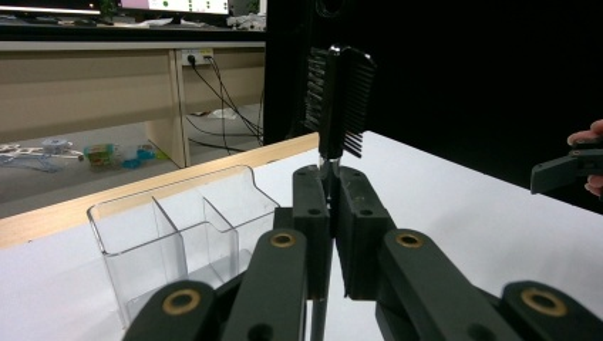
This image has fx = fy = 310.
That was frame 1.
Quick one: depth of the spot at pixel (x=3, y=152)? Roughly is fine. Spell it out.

One hundred eighty-five centimetres.

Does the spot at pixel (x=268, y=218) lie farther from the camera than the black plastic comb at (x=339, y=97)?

Yes.

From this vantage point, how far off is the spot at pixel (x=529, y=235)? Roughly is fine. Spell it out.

Thirty-nine centimetres.

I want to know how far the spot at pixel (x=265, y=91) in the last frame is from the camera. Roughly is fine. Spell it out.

One hundred fifty-seven centimetres.

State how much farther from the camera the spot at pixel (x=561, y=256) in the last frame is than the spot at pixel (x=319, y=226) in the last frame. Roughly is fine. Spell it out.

Twenty-seven centimetres.

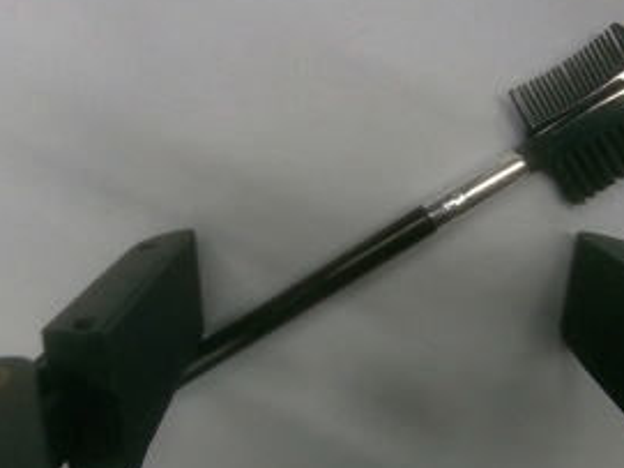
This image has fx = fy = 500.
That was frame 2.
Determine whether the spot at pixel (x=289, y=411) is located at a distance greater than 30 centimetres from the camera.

No.

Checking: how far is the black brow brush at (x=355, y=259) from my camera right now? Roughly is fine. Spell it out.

Eleven centimetres.

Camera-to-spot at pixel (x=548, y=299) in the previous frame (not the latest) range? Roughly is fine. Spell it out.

Six centimetres.

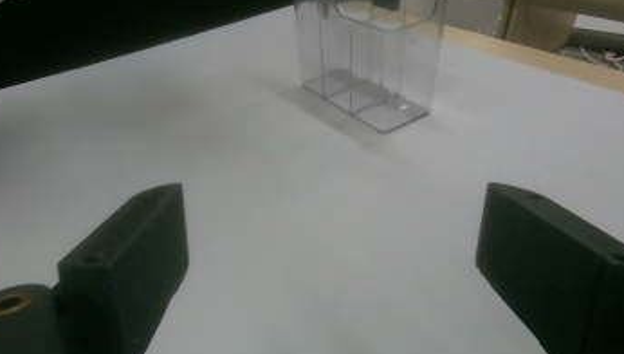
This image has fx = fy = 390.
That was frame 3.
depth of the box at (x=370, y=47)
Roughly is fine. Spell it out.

Thirty centimetres.

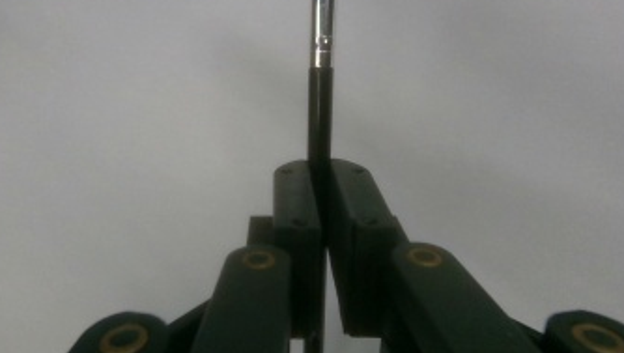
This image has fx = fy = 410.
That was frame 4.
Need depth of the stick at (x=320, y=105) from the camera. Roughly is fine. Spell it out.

Nine centimetres.

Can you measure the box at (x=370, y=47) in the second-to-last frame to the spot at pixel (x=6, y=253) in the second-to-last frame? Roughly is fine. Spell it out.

Twenty-nine centimetres.

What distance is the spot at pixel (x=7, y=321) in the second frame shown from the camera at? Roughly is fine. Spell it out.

Twelve centimetres.

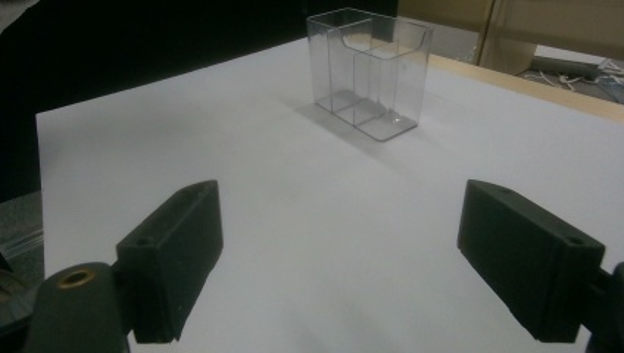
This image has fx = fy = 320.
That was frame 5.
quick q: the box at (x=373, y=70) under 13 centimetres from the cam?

No.

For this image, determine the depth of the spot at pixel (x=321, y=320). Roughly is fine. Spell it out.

Twenty centimetres.

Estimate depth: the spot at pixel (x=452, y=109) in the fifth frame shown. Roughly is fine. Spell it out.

Thirty-seven centimetres.

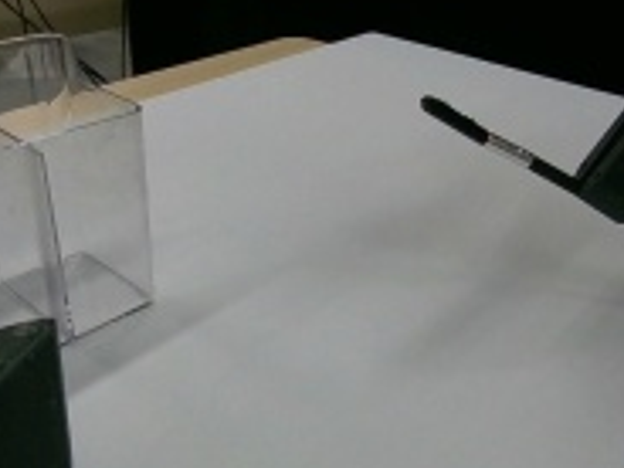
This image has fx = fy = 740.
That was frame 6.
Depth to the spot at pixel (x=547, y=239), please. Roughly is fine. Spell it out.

Thirty-nine centimetres.

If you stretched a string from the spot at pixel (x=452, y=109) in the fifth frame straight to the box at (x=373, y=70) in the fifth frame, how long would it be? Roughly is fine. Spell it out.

Fourteen centimetres.

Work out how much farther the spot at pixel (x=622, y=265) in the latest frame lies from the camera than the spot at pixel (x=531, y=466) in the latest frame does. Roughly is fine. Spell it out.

Twelve centimetres.

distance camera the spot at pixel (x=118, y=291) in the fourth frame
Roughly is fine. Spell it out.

Seventeen centimetres.

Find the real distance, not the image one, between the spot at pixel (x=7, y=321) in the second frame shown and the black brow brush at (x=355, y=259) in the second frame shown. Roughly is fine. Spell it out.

Eight centimetres.

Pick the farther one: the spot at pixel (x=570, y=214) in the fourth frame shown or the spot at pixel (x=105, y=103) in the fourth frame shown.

The spot at pixel (x=105, y=103) in the fourth frame shown.

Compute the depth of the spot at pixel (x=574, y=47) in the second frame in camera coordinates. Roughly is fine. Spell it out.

Ten centimetres.

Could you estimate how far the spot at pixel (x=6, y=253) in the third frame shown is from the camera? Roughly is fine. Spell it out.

Twenty-five centimetres.

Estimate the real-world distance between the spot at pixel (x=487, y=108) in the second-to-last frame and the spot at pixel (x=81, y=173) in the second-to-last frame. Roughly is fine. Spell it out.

Forty-five centimetres.

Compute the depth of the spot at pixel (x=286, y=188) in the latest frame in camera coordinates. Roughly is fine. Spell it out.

Forty-two centimetres.

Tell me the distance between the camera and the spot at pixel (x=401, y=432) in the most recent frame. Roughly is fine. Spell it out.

Twenty-six centimetres.

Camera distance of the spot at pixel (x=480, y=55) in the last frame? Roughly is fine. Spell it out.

One hundred twenty-nine centimetres.

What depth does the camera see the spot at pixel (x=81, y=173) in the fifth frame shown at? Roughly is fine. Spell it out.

Thirty-three centimetres.

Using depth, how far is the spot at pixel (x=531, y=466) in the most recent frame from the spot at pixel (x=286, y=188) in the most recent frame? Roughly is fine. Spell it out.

Twenty-two centimetres.

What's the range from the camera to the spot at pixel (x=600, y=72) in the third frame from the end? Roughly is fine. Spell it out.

Sixteen centimetres.

